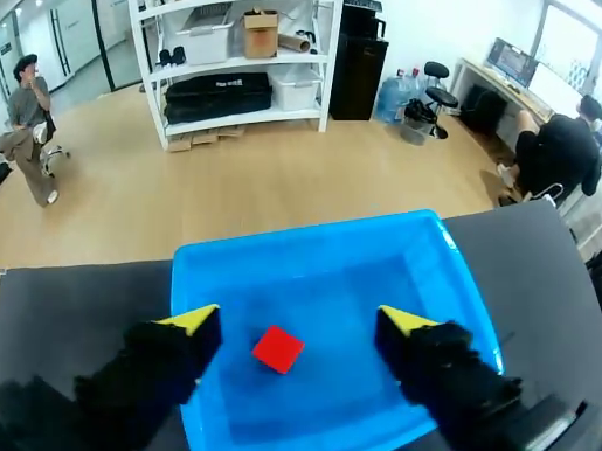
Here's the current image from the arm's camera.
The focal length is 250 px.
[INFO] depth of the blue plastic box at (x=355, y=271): 24 centimeters.
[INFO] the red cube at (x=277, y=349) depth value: 16 centimeters.
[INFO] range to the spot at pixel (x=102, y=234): 102 centimeters.
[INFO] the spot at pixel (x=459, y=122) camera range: 213 centimeters.
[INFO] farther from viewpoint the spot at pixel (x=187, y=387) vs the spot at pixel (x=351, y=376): The spot at pixel (x=351, y=376).
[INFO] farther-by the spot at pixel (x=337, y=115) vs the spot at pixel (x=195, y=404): 159 centimeters.
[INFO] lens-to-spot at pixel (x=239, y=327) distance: 20 centimeters.
